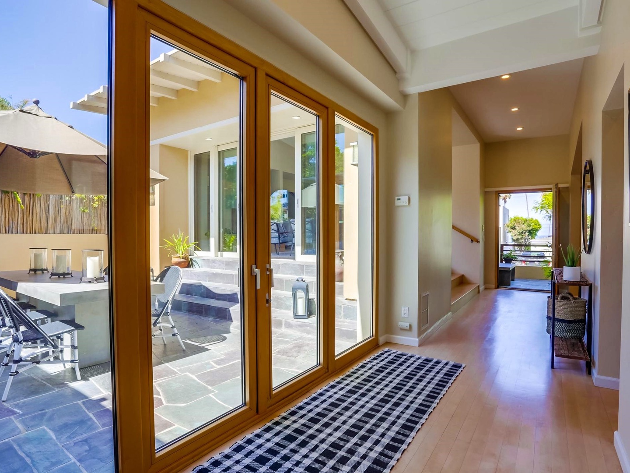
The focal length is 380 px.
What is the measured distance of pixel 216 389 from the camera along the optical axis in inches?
85.3

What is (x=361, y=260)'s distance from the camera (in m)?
3.86

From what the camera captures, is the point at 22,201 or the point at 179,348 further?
the point at 179,348

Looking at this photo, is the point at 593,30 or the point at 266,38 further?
the point at 593,30

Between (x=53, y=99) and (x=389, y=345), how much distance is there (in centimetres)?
353

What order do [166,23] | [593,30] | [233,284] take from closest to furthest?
1. [166,23]
2. [233,284]
3. [593,30]

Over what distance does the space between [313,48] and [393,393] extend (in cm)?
252

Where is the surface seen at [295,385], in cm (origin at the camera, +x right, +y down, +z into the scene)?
(-14, 107, 272)

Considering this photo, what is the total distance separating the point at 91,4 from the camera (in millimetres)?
1574

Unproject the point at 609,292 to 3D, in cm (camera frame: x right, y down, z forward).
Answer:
(223, 42, 291)

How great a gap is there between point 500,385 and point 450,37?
9.98ft

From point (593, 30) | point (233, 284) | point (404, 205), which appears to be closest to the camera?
point (233, 284)

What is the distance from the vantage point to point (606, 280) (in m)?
2.92

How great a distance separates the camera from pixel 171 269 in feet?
6.44

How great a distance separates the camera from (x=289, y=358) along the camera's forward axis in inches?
108

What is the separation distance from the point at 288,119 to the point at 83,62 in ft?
4.81

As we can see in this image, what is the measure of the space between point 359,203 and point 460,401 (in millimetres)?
1972

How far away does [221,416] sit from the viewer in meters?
2.16

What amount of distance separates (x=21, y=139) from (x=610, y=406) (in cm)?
372

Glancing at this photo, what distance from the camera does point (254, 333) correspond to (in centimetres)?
233

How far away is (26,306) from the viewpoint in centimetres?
150

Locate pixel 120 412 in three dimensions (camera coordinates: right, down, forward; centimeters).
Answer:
(-82, 74, 157)

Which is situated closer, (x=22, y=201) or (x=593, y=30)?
(x=22, y=201)
